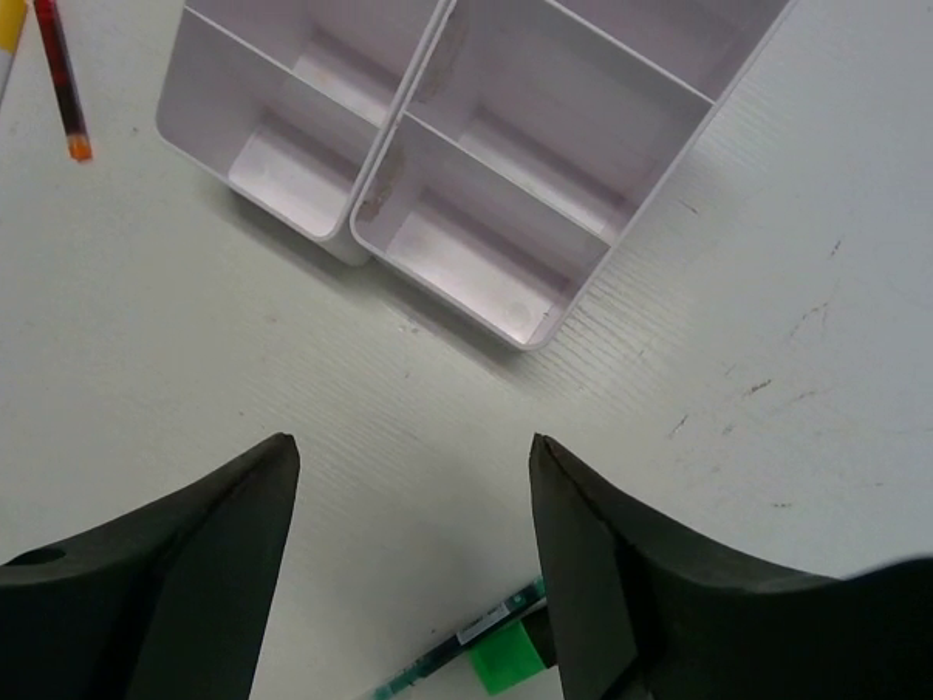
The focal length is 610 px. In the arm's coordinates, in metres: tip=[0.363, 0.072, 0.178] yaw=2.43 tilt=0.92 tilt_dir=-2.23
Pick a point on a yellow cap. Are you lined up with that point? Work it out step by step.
Yellow cap: at (2, 31)
Spot straight below the gripper: (448, 422)
Gap right in the image ~ -0.244 m
Gap up in the image ~ 0.208 m
Image right, in the arm's axes = (cos(yaw), sin(yaw)) = (cos(2.43), sin(2.43)) = (-0.757, 0.653)
Image up, in the arm's axes = (-sin(yaw), cos(yaw)) = (-0.653, -0.757)
Move = gap right * image right + gap up * image up = -0.244 * (-0.757, 0.653) + 0.208 * (-0.653, -0.757) = (0.049, -0.317) m
New position = tip + move = (0.363, 0.072) + (0.049, -0.317) = (0.412, -0.245) m
Distance to move = sqrt(0.049**2 + (-0.317)**2) = 0.321 m
Lined up (within 0.02 m)? 0.321 >= 0.02, so no
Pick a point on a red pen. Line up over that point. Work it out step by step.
Red pen: at (51, 30)
Spot straight below the gripper: (448, 422)
Gap right in the image ~ -0.217 m
Gap up in the image ~ 0.209 m
Image right, in the arm's axes = (cos(yaw), sin(yaw)) = (cos(2.43), sin(2.43)) = (-0.757, 0.653)
Image up, in the arm's axes = (-sin(yaw), cos(yaw)) = (-0.653, -0.757)
Move = gap right * image right + gap up * image up = -0.217 * (-0.757, 0.653) + 0.209 * (-0.653, -0.757) = (0.028, -0.300) m
New position = tip + move = (0.363, 0.072) + (0.028, -0.300) = (0.391, -0.228) m
Distance to move = sqrt(0.028**2 + (-0.300)**2) = 0.301 m
Lined up before moving (within 0.02 m)? 0.301 >= 0.02, so no
